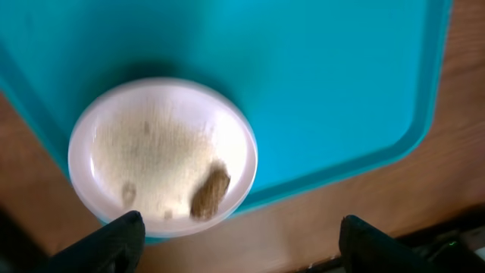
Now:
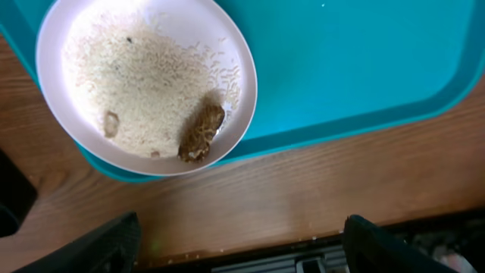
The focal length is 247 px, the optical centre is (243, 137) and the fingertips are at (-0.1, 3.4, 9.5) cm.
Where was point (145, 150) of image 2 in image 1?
[158, 215]
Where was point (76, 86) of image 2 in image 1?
[99, 168]
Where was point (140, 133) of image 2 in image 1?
[155, 201]
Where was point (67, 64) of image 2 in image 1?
[92, 152]
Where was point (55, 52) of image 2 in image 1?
[83, 145]
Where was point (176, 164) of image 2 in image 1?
[187, 224]
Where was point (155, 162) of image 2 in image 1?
[168, 224]
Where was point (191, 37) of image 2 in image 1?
[199, 122]
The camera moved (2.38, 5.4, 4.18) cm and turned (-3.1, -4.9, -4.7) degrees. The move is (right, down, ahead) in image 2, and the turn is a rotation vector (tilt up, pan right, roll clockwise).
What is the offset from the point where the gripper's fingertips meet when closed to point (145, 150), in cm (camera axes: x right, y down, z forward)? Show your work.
In image 1: (158, 215)
Lens distortion: small
Corrected for the turn = (158, 215) rotated by (3.1, 4.9, 4.7) degrees = (177, 193)
Parallax in y = 193 - 150 = 43 px
Pixels from centre = 193 - 137 = 56 px
Depth = (focal length × move down - pixels from centre × move ahead) / parallax = (247 × 5.4 - 56 × 4.18) / 43 = (1333.8 - 234.08) / 43 = 1099.72 / 43 = 25.6 cm
Right of the camera ≈ -10.3 cm
Down from the camera ≈ 1.4 cm
Offset = (right, down, depth) - fingertips = (-10.3, 1.4, 25.6) - (-0.1, 3.4, 9.5) = (-10.2, -2.0, 16.1) cm
Between the fingers? no
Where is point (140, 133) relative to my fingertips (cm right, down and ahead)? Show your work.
In image 1: (155, 201)
Lens distortion: small
Corrected for the turn = (155, 201) rotated by (3.1, 4.9, 4.7) degrees = (175, 179)
Parallax in y = 179 - 133 = 46 px
Pixels from centre = 179 - 137 = 42 px
Depth = (focal length × move down - pixels from centre × move ahead) / parallax = (247 × 5.4 - 42 × 4.18) / 46 = (1333.8 - 175.56) / 46 = 1158.24 / 46 = 25.2 cm
Right of the camera = (x - centre x) × depth / focal length = (140 - 243) × 25.2 / 247 = -10.5 cm
Down from the camera = (y - centre y) × depth / focal length = (133 - 137) × 25.2 / 247 = -0.4 cm
Offset = (right, down, depth) - fingertips = (-10.5, -0.4, 25.2) - (-0.1, 3.4, 9.5) = (-10.4, -3.8, 15.7) cm
Between the fingers? no
